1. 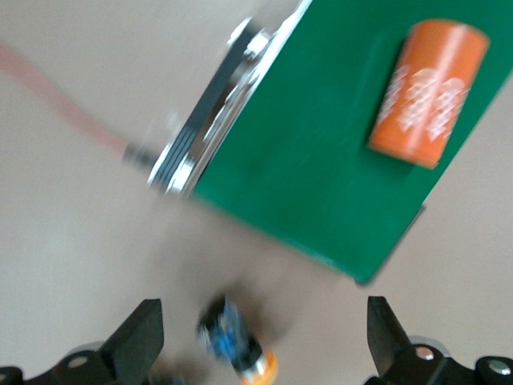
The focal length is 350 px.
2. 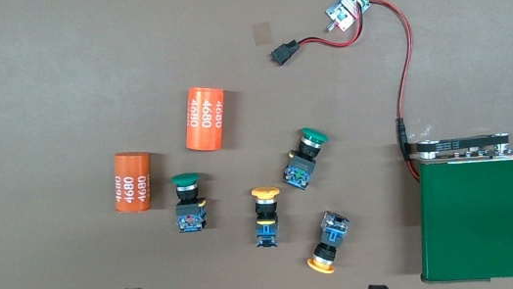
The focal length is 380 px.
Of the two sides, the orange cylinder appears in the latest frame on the left.
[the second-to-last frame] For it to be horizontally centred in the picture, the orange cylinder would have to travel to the left.
